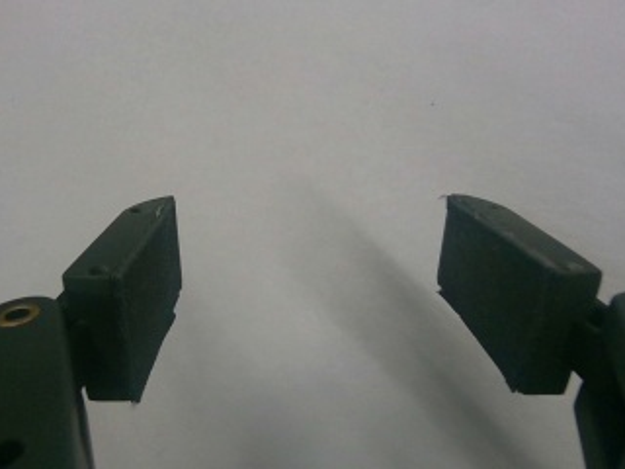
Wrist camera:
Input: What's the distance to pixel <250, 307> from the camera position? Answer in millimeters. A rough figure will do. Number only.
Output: 145
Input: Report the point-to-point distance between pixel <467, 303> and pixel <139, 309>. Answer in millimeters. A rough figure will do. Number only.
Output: 68
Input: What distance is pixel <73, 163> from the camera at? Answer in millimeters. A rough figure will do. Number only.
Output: 189
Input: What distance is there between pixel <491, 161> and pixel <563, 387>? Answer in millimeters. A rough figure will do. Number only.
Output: 87
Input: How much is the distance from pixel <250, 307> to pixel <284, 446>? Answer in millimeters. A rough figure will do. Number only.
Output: 44
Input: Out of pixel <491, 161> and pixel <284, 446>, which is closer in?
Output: pixel <284, 446>
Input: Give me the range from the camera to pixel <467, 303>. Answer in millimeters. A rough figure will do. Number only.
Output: 95
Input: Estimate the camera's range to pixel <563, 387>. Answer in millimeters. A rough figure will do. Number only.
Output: 80
